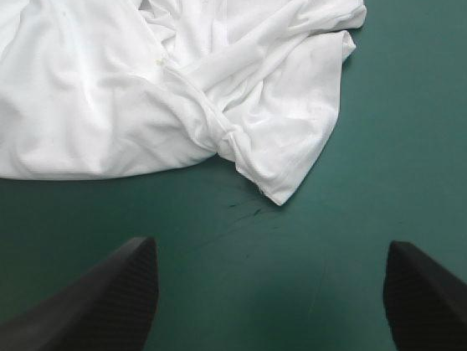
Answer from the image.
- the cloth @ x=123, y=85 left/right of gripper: Left.
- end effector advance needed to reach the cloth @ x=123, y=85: 21 centimeters.
